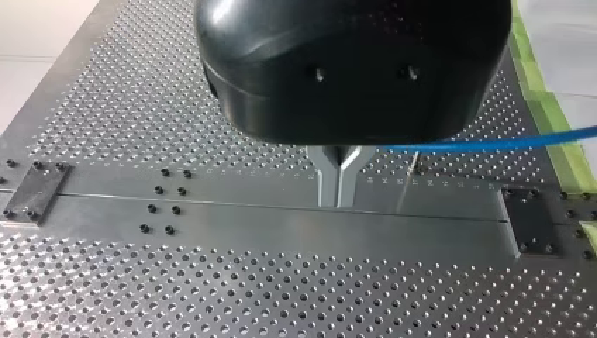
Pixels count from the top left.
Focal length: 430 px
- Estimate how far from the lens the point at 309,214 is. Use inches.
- 21.2 in, roughly.
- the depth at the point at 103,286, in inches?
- Roughly 18.7 in.
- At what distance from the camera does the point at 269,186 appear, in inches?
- Roughly 22.4 in.
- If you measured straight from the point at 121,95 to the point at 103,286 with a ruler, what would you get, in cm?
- Roughly 33.4 cm.
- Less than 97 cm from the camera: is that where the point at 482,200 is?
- Yes.
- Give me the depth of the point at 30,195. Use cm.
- I'd say 54.7 cm.
